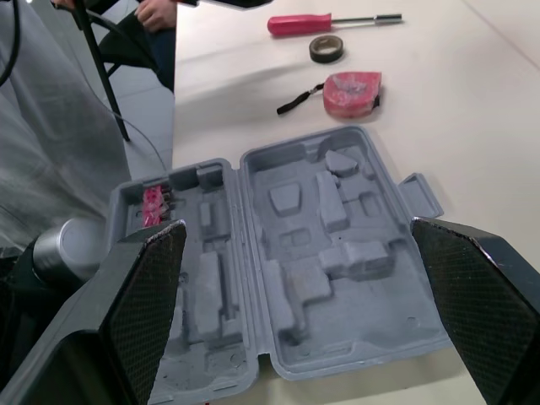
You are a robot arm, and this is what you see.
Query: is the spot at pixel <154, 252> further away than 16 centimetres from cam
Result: no
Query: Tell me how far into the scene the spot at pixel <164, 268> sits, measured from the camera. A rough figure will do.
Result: 8 centimetres from the camera.
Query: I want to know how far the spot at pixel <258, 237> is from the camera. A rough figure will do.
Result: Approximately 28 centimetres.
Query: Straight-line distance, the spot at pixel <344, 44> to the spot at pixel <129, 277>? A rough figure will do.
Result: I get 45 centimetres.
